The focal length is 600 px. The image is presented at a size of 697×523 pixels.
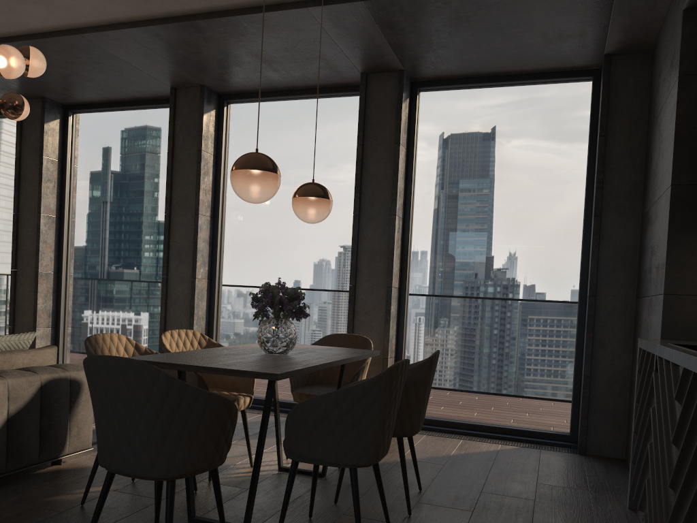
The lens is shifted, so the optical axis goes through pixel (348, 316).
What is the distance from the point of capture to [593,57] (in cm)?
455

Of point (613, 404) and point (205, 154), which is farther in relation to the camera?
point (205, 154)

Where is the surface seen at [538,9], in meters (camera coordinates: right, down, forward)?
(1.22, -1.98, 3.87)

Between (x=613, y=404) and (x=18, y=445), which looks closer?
(x=18, y=445)

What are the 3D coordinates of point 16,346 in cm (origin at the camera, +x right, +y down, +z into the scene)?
(-195, 18, 354)

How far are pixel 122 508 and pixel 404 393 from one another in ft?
4.91

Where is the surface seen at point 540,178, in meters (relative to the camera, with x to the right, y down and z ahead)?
(1.57, -1.13, 4.92)

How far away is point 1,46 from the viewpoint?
3.50 meters

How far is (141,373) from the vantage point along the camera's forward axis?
209 cm

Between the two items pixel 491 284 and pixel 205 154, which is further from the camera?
pixel 205 154

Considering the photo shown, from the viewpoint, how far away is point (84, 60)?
16.9ft

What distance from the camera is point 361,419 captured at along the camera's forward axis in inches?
96.2

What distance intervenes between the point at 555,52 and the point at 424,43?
0.99 metres

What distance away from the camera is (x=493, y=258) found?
16.6 ft

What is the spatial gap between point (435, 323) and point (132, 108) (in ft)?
12.7

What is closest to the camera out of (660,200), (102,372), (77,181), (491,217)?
(102,372)

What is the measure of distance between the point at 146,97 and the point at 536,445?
4963mm

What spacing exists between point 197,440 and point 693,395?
176 cm

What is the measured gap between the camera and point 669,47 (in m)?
3.66

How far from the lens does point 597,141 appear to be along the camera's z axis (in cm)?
457

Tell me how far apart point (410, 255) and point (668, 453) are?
3.18 meters

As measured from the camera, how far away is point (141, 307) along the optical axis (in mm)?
6220

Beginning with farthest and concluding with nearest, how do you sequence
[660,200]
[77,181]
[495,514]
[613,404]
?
[77,181]
[613,404]
[660,200]
[495,514]
